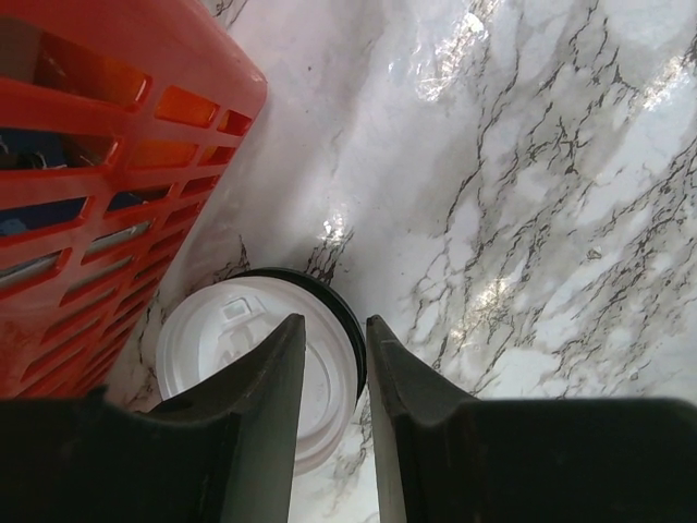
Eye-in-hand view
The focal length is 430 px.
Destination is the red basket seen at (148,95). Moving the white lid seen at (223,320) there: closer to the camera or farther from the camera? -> closer
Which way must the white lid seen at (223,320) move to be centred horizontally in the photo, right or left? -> right
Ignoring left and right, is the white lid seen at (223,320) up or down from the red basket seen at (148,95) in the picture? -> down
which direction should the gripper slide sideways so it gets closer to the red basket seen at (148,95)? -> left
